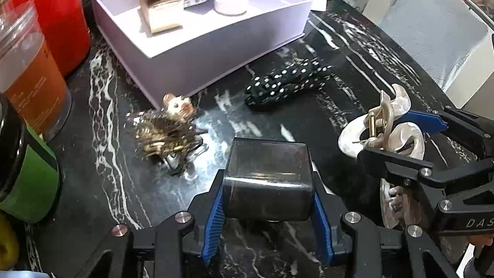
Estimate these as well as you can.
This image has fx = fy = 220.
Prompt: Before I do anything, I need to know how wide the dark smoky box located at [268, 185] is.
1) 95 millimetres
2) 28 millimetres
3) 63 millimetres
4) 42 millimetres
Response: 4

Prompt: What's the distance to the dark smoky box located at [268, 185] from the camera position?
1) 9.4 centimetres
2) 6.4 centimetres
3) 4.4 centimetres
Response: 1

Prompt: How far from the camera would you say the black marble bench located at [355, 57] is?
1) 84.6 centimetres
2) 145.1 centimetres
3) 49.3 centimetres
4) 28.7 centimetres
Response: 4

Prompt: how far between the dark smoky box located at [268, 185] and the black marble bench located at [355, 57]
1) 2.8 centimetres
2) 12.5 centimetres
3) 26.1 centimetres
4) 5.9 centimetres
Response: 3

